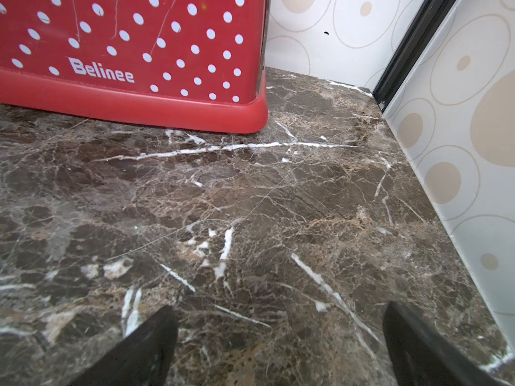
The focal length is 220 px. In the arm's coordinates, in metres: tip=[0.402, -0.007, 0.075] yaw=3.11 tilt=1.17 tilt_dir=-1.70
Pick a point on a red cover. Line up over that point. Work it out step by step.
Red cover: pixel (149, 62)
Where the gripper would land: (261, 337)
Error right in the image ≈ -0.114 m
Error up in the image ≈ 0.159 m
Image right, in the arm's axes = (cos(yaw), sin(yaw)) = (cos(3.11), sin(3.11)) = (-1.000, 0.032)
Image up, in the arm's axes = (-sin(yaw), cos(yaw)) = (-0.032, -1.000)
Move = error right × image right + error up × image up = -0.114 × (-1.000, 0.032) + 0.159 × (-0.032, -1.000) = (0.109, -0.163) m
Target = tip + move = (0.402, -0.007) + (0.109, -0.163) = (0.511, -0.170) m
Distance to move = √(0.109² + (-0.163)²) = 0.196 m
Already lined up (within 0.02 m)? 0.196 ≥ 0.02, so no
